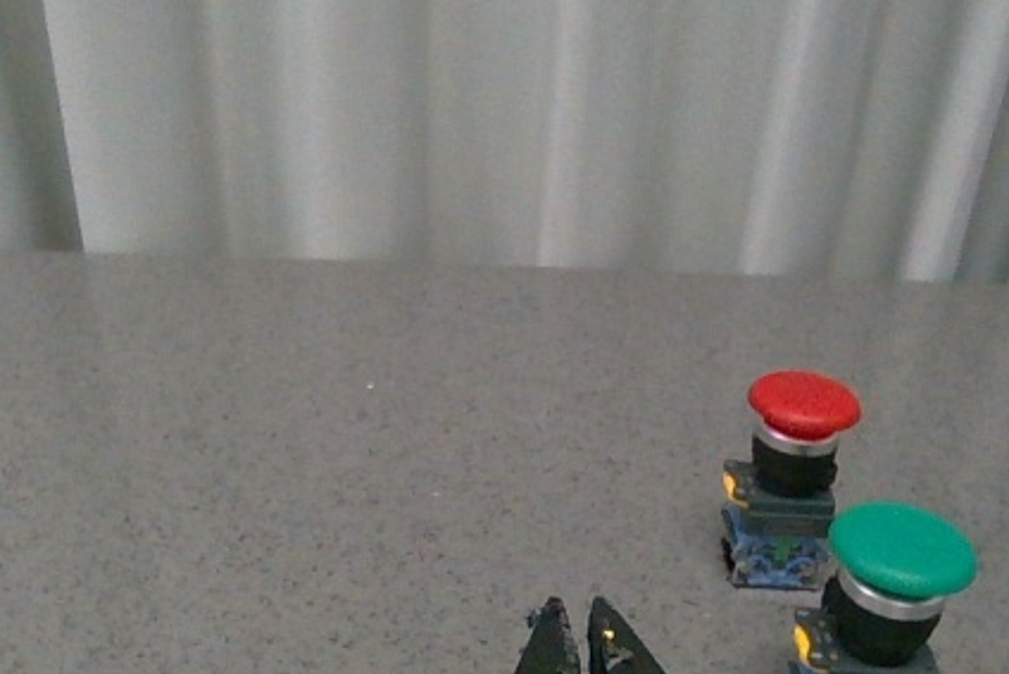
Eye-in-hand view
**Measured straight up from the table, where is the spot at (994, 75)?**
13.9 cm.

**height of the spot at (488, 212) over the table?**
3.2 cm.

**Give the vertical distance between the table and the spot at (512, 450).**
0.0 cm.

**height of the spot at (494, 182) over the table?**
5.4 cm.

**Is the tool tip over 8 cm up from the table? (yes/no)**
Yes.

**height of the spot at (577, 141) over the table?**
8.8 cm.

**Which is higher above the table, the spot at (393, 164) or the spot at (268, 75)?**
The spot at (268, 75).

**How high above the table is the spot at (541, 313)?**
0.0 cm.

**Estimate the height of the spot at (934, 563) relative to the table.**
7.6 cm.

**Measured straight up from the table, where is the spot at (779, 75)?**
13.3 cm.

